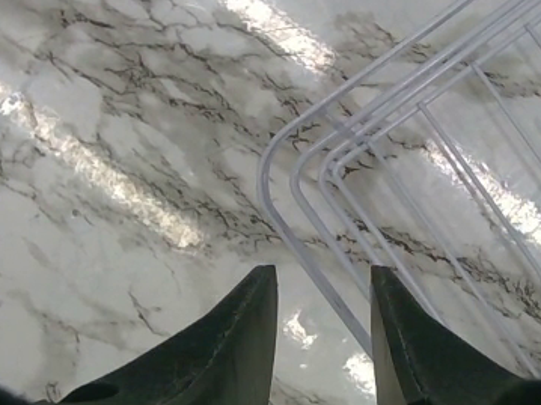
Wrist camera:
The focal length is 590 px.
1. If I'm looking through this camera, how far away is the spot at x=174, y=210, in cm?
31.8 cm
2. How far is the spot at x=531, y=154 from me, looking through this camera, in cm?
28.2 cm
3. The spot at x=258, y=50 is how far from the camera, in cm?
30.1 cm
